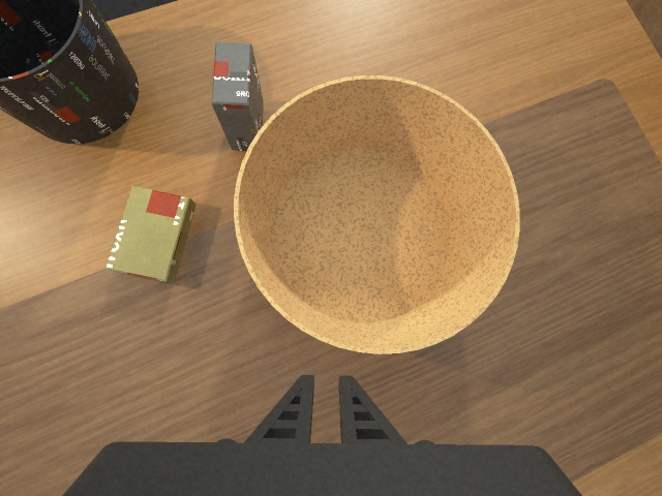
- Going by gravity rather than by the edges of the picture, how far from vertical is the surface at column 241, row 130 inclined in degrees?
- 0°
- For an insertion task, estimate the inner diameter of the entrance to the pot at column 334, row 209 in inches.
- 5.2 in
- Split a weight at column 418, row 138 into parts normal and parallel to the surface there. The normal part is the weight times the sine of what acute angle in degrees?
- 13°
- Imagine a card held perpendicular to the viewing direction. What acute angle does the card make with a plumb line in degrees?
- 79°
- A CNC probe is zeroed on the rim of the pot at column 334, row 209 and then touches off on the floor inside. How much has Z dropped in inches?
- 2.3 in
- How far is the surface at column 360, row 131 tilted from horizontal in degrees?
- 76°
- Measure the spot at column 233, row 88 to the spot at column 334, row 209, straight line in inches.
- 3.5 in
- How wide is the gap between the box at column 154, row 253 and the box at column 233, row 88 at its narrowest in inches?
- 1.7 in
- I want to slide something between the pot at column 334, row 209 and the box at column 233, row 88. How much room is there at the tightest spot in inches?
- 0.7 in
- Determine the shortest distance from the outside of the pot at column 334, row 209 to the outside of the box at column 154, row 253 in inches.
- 1.8 in
